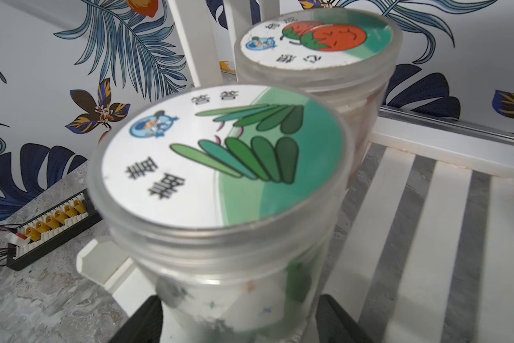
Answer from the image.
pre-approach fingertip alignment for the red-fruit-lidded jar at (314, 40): Right: 36 mm and up: 95 mm.
